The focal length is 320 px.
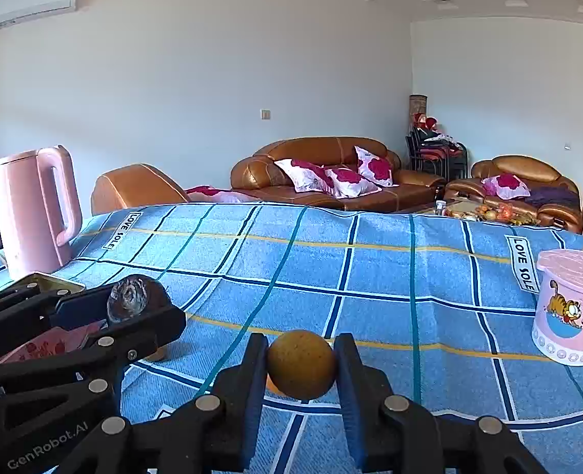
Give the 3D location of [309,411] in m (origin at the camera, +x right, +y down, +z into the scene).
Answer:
(0.012, 0.117, 0.189)

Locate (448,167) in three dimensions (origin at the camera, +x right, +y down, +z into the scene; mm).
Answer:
(1865, -861, 3382)

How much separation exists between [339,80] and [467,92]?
70.53 inches

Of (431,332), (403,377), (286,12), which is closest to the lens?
(403,377)

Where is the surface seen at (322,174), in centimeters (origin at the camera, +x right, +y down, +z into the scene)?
(24.8, -50.0, 248.2)

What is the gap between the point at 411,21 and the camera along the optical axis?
3.662 m

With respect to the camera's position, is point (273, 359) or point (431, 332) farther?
point (431, 332)

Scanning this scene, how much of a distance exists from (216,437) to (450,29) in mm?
4899

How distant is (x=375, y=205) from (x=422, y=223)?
213.9 cm

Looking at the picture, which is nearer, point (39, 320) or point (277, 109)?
point (39, 320)

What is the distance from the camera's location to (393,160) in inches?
135.01

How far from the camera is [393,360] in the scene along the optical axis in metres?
0.231

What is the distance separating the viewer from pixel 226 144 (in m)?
2.620

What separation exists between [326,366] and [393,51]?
15.037 feet

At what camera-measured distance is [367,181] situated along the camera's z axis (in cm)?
269.9

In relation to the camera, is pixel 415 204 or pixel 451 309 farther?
pixel 415 204

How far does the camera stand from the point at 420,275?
341mm

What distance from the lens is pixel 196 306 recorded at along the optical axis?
1.055 feet

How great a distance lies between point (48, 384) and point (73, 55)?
260.4cm

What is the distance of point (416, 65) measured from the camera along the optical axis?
3876mm

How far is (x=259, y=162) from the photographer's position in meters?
2.539

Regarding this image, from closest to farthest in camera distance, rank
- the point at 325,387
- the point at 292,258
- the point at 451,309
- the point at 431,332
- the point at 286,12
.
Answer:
the point at 325,387
the point at 431,332
the point at 451,309
the point at 292,258
the point at 286,12

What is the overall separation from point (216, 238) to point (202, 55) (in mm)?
2481
